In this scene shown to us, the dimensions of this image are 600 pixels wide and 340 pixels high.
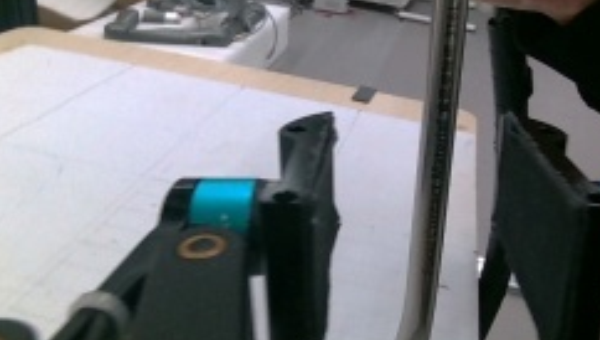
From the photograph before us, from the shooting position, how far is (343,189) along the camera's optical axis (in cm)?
42.1

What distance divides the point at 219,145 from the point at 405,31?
9.164ft

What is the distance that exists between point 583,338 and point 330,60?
246.9 cm

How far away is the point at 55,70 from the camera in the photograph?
0.57m

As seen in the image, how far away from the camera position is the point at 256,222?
3.33 inches

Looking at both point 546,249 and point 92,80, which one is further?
point 92,80

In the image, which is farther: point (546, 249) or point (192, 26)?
point (192, 26)

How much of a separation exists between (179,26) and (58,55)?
4.973 ft

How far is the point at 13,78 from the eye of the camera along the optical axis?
549 millimetres

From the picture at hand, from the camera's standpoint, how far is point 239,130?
1.617 ft

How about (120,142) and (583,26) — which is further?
(120,142)

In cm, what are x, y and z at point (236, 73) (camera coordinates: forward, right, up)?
(61.3, -6.9, 11.0)

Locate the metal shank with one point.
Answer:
(440, 145)

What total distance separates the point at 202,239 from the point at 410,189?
14.46 inches

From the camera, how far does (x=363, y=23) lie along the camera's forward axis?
310.9cm

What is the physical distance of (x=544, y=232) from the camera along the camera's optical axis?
0.09m

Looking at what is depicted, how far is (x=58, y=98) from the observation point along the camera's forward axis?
518mm

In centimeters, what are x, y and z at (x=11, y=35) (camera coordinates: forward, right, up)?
(67.5, -34.2, 16.1)
